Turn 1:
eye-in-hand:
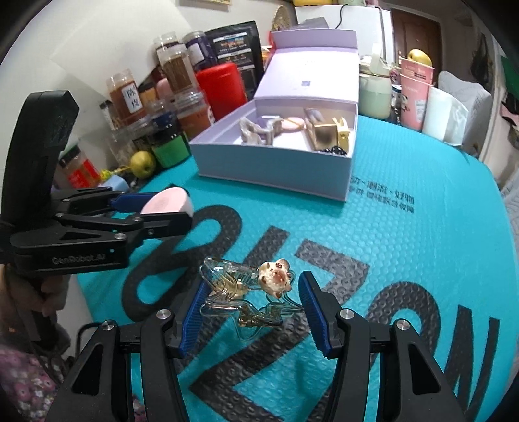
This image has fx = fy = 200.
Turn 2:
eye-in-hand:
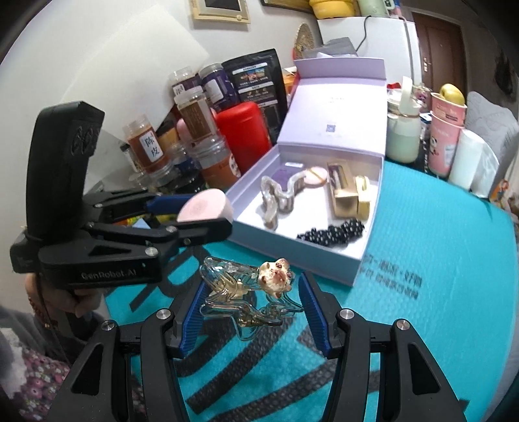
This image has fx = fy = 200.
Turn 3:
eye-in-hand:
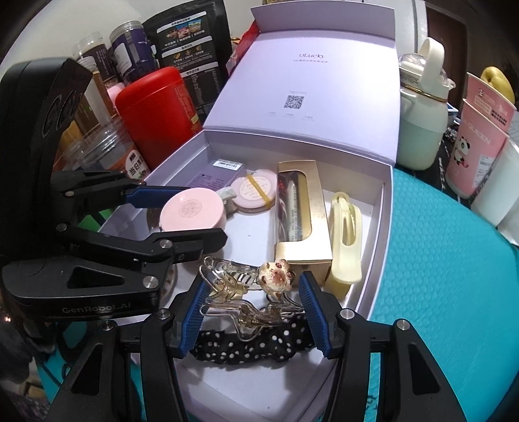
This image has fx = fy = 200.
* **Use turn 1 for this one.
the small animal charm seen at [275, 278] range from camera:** 10 cm
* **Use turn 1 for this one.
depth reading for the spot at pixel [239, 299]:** 11 cm
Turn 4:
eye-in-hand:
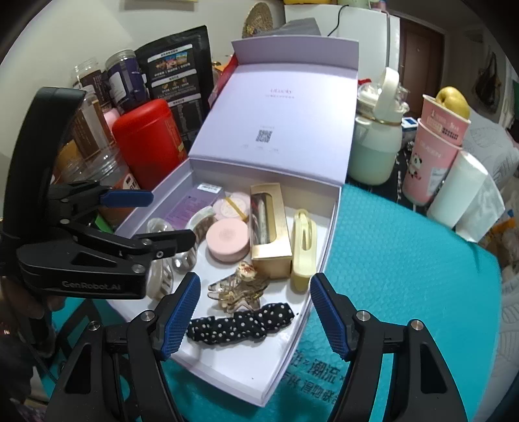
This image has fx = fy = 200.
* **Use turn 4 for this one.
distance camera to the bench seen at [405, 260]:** 19 cm
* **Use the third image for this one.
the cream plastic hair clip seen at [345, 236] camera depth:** 13 cm
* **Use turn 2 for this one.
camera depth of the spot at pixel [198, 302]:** 9 cm
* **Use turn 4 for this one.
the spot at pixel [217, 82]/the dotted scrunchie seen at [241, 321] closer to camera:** the dotted scrunchie seen at [241, 321]
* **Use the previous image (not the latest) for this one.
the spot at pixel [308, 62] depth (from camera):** 18 cm
